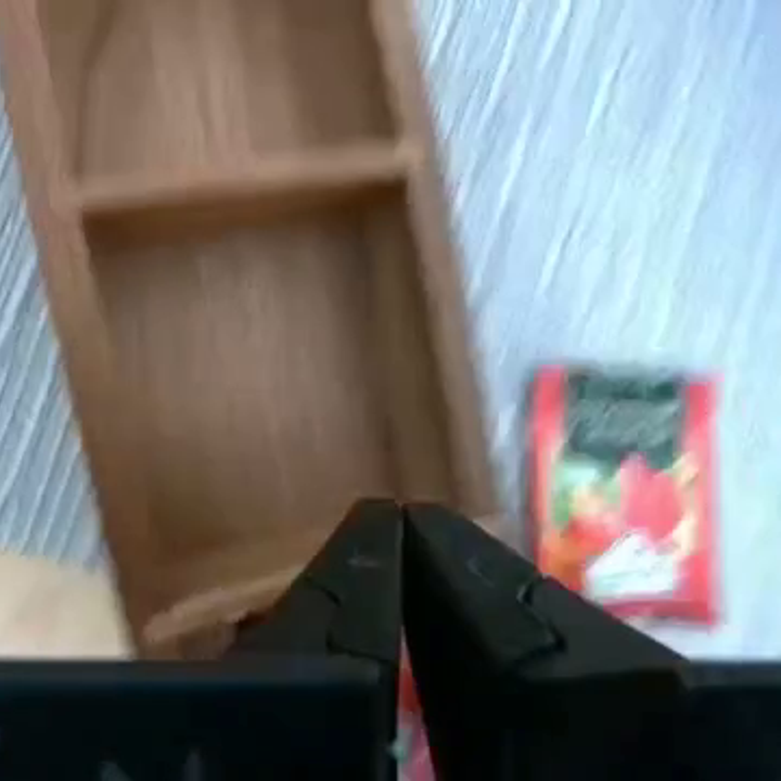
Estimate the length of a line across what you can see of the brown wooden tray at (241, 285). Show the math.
Real span: about 9.2 cm
Edges: (57, 336), (456, 259)
Span in pixels = sqrt((456 - 57)^2 + (336 - 259)^2) = 406 px
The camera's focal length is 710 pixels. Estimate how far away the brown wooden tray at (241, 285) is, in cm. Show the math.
Depth = focal length * real span / span in pixels = 710 * 9.2 / 406 = 16.1 cm
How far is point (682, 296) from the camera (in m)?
0.217
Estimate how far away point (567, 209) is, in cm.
20.5
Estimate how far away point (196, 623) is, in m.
0.131
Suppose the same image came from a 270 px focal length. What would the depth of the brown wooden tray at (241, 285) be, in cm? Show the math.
Depth = focal length * real span / span in pixels = 270 * 9.2 / 406 = 6.1 cm
